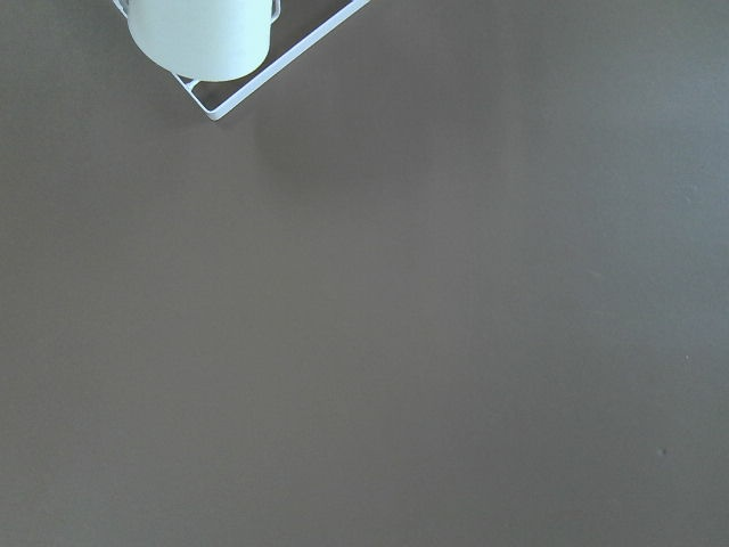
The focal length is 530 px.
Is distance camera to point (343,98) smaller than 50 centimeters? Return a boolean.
true
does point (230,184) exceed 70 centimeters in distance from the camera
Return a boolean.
false
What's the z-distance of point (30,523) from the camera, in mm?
about 319 millimeters
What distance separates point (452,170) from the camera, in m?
about 0.361 meters
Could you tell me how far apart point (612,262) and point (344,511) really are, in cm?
about 25.0 centimeters
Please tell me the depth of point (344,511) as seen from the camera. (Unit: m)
about 0.343 meters
